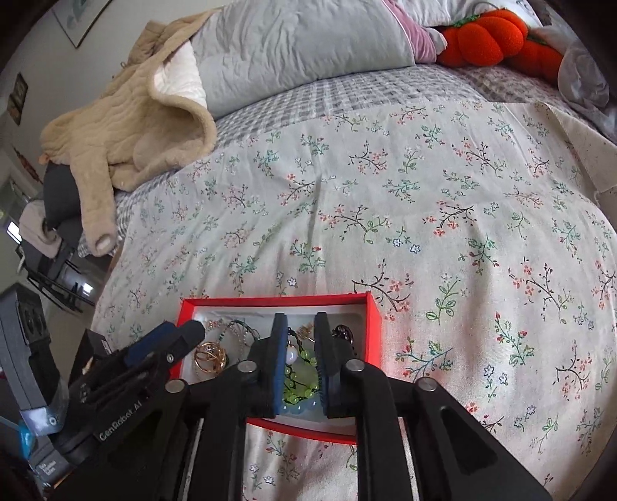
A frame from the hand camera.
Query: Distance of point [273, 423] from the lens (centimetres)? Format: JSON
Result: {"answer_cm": 12.5}
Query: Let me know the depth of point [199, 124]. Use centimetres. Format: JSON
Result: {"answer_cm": 42.9}
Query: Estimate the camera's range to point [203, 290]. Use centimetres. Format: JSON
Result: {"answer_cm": 28.3}
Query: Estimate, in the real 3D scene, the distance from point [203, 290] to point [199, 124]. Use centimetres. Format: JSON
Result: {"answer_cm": 38.4}
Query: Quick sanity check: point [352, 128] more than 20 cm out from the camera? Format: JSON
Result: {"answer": true}
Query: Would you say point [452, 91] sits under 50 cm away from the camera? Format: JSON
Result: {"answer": true}
